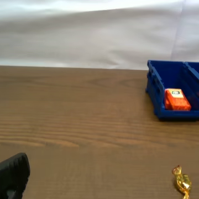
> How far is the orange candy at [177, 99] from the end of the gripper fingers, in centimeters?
31.6
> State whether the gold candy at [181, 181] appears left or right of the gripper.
right
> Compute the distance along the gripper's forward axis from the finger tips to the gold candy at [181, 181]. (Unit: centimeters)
11.2
